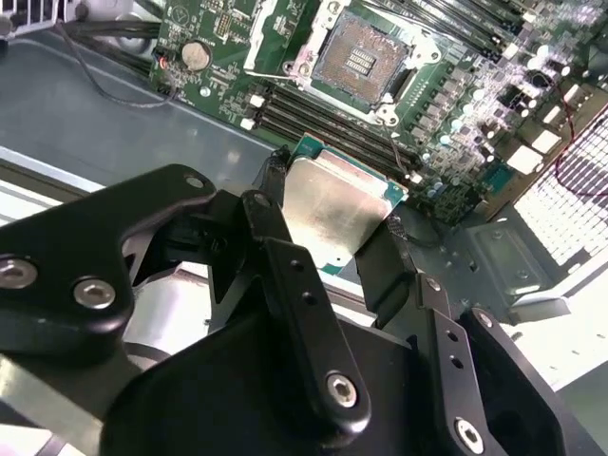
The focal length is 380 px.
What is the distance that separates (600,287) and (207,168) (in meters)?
0.26

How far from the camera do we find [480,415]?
0.239ft

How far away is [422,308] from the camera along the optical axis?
0.347 feet

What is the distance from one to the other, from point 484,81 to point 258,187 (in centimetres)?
24.1

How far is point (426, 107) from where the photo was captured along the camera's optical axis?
298 mm

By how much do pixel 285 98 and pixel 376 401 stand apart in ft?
0.87

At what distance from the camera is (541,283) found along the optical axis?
242 mm

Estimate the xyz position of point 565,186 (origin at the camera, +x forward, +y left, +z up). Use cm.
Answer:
(27.0, -19.1, 2.9)

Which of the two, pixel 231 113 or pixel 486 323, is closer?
pixel 486 323

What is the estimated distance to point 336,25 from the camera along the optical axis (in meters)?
0.27

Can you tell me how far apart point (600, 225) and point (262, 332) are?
0.25 meters

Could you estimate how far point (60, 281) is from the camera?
0.203 feet

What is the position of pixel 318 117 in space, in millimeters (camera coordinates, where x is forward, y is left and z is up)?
(309, -13, 89)

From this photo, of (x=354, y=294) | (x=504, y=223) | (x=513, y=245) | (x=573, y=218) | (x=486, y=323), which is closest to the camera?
(x=486, y=323)

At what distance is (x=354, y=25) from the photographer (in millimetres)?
266

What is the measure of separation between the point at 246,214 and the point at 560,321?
8.66 inches

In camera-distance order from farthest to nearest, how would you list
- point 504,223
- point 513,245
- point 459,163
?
1. point 459,163
2. point 504,223
3. point 513,245

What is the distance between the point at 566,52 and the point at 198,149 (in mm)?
279

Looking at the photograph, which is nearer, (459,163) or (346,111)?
(346,111)

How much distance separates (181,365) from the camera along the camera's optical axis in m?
0.06

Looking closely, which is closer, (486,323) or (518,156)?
(486,323)

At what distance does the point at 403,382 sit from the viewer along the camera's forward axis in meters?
0.08

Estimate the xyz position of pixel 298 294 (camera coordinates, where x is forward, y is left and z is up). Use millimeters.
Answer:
(78, 1, -14)
